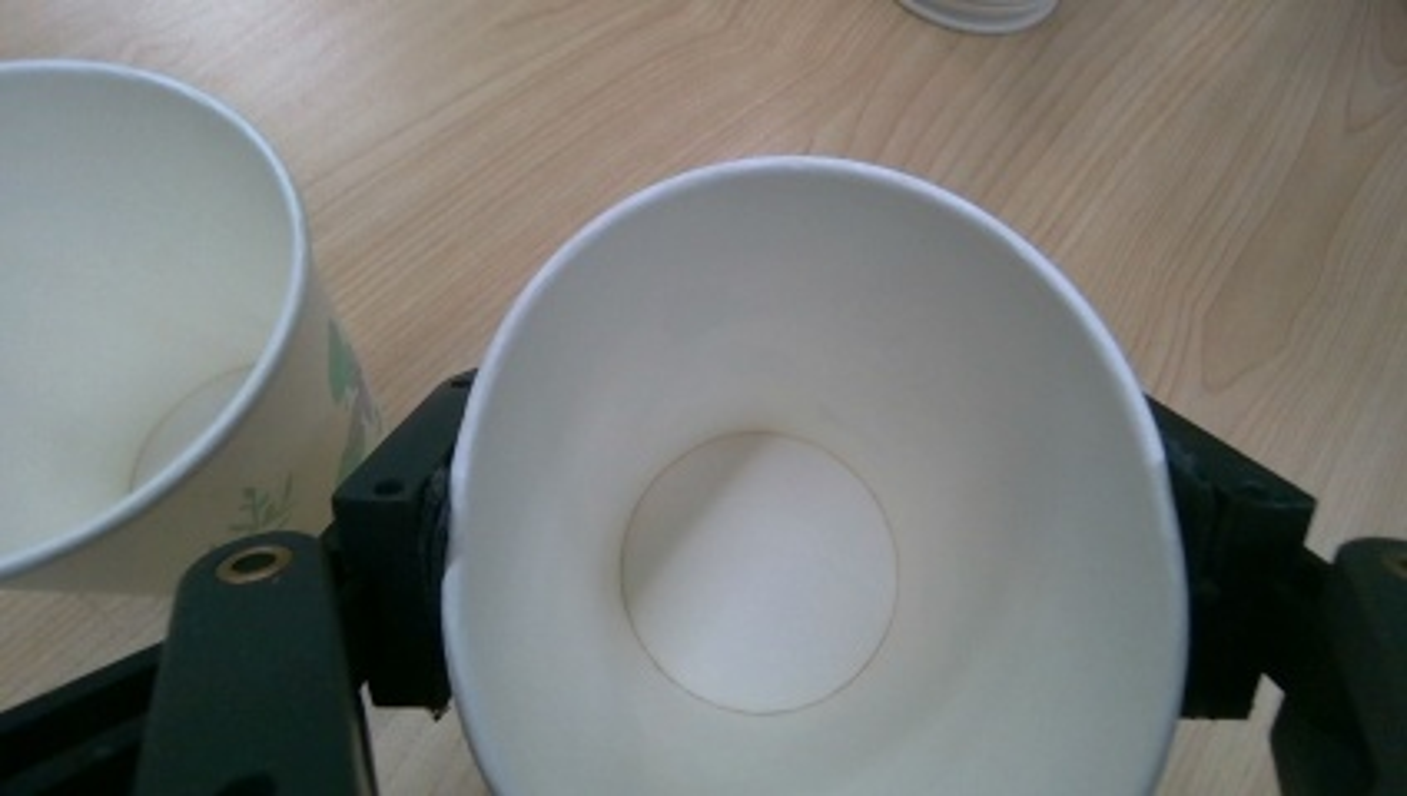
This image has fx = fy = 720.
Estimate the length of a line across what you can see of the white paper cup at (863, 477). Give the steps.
Actual span ≈ 7.1 cm
Endpoints: (456, 477), (1163, 477)
Apparent span = 1163 - 456 = 707 px
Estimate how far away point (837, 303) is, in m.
0.096
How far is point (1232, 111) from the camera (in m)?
0.238
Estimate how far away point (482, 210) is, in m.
0.191
